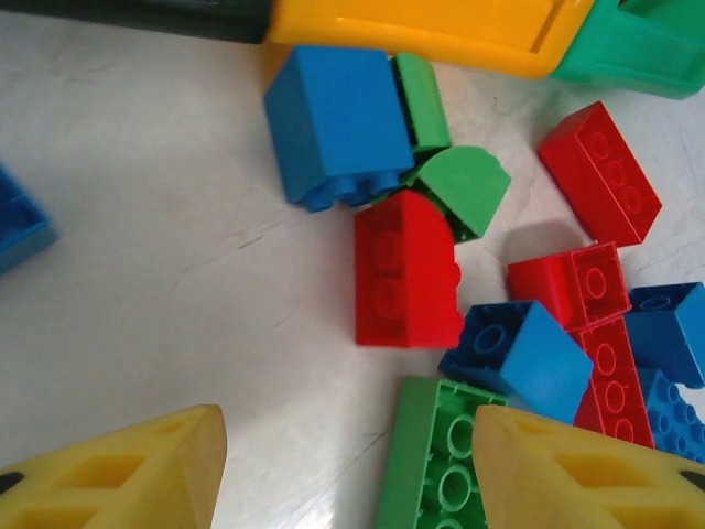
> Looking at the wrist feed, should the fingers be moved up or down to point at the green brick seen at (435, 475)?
Down.
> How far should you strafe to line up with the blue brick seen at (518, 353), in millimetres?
57 millimetres right.
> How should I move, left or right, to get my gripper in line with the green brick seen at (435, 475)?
Right.
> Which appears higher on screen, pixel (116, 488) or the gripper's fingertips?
The gripper's fingertips.
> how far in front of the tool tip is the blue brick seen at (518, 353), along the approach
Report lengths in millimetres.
48 millimetres.
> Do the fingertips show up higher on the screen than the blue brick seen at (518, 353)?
No.
